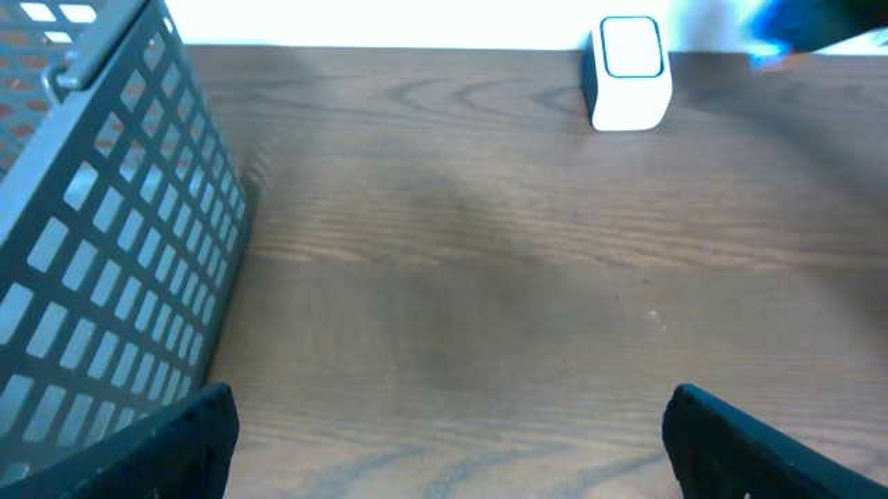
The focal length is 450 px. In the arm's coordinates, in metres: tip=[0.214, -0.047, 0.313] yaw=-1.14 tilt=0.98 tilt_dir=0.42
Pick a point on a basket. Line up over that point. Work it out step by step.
Basket: pixel (125, 219)
Going straight down, the gripper lands at: (436, 483)
Offset right in the image ~ -0.193 m
Offset up in the image ~ 0.131 m
Image right, in the arm's axes = (cos(yaw), sin(yaw)) = (cos(-1.14), sin(-1.14)) = (0.418, -0.909)
Image up, in the arm's axes = (-sin(yaw), cos(yaw)) = (0.909, 0.418)
Move = offset right * image right + offset up * image up = -0.193 * (0.418, -0.909) + 0.131 * (0.909, 0.418) = (0.038, 0.230) m
Target = tip + move = (0.214, -0.047) + (0.038, 0.230) = (0.252, 0.183) m
Distance to move = sqrt(0.038**2 + 0.230**2) = 0.233 m
Already lined up (within 0.02 m)? 0.233 >= 0.02, so no
